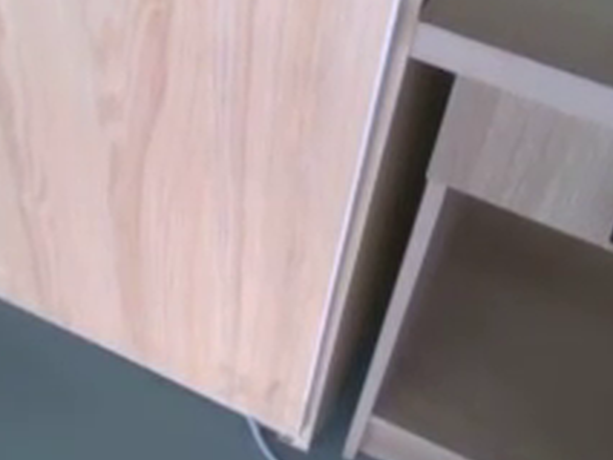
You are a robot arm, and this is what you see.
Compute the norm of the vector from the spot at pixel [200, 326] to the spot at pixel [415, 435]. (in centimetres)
25.8 centimetres or so.

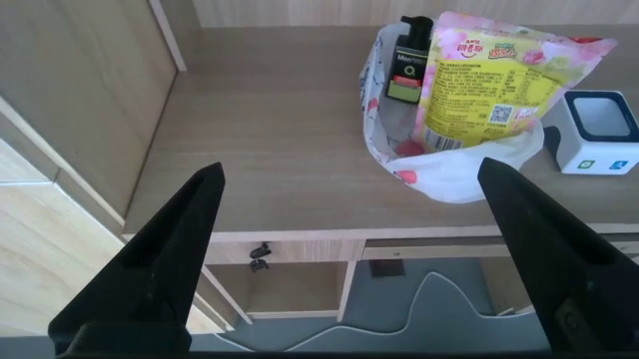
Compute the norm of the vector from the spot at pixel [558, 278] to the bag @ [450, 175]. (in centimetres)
30.7 centimetres or so.

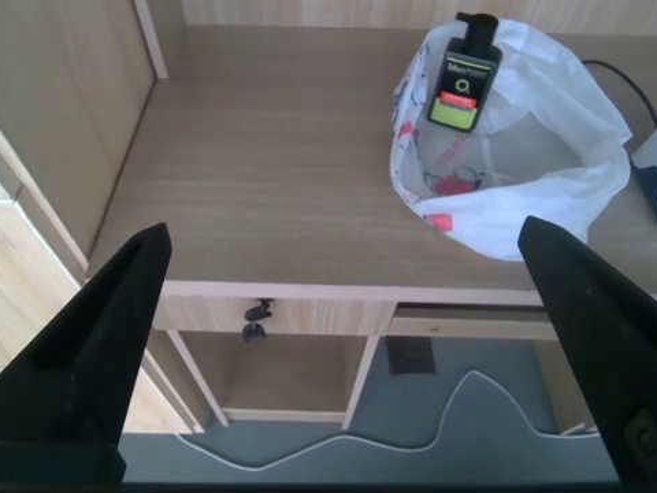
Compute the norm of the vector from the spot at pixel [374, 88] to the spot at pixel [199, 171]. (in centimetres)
26.6 centimetres or so.

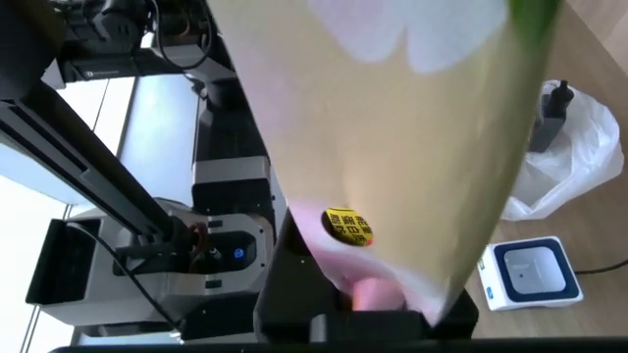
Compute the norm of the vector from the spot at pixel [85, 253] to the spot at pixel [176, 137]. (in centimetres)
191.2 centimetres or so.

